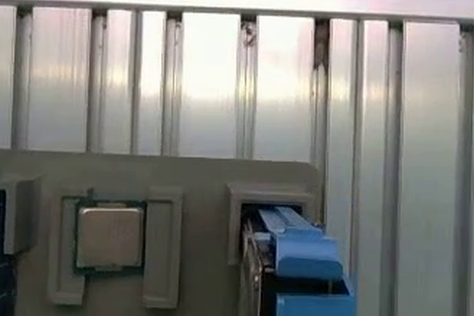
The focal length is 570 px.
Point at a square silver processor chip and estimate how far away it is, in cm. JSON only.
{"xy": [108, 228], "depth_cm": 28.4}
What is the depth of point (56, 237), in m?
0.28
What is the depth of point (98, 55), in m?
0.31
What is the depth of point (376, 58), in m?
0.31
